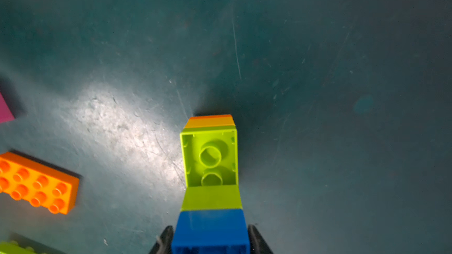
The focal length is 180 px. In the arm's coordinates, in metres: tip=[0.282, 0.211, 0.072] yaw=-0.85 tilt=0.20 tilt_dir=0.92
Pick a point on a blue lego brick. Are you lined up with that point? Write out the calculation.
Blue lego brick: at (211, 245)
Where the gripper would land: (207, 236)
Error right in the image ≈ 0.002 m
Error up in the image ≈ 0.018 m (measured parallel to the ground, though from here the point appears below the landing spot)
Image right, in the arm's axes = (cos(yaw), sin(yaw)) = (cos(-0.85), sin(-0.85)) = (0.660, -0.751)
Image up, in the arm's axes = (-sin(yaw), cos(yaw)) = (0.751, 0.660)
Move = error right · image right + error up · image up = 0.002 · (0.660, -0.751) + 0.018 · (0.751, 0.660) = (0.015, 0.010) m
Target = tip + move = (0.282, 0.211) + (0.015, 0.010) = (0.297, 0.221) m
Distance to move = √(0.015² + 0.010²) = 0.018 m
Lined up (within 0.02 m)? 0.018 < 0.02, so yes
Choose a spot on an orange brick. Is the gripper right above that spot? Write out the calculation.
Orange brick: at (209, 121)
Where the gripper would land: (207, 236)
Error right in the image ≈ -0.001 m
Error up in the image ≈ 0.052 m
Image right, in the arm's axes = (cos(yaw), sin(yaw)) = (cos(-0.85), sin(-0.85)) = (0.660, -0.751)
Image up, in the arm's axes = (-sin(yaw), cos(yaw)) = (0.751, 0.660)
Move = error right · image right + error up · image up = -0.001 · (0.660, -0.751) + 0.052 · (0.751, 0.660) = (0.038, 0.035) m
Target = tip + move = (0.282, 0.211) + (0.038, 0.035) = (0.320, 0.246) m
Distance to move = √(0.038² + 0.035²) = 0.052 m
Lined up (within 0.02 m)? 0.052 ≥ 0.02, so no
